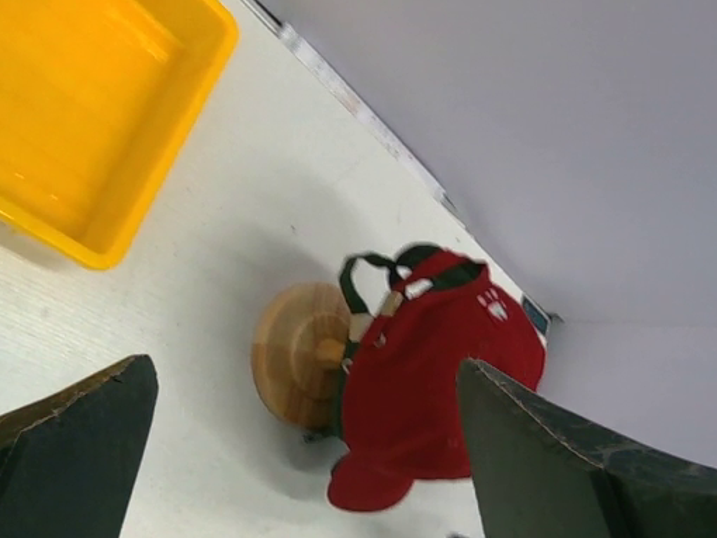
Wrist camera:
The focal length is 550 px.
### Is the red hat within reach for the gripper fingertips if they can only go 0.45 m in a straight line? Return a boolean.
True

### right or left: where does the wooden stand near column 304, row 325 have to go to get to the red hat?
Right

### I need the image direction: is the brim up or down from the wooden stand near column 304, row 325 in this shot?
Down

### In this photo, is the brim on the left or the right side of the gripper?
Right

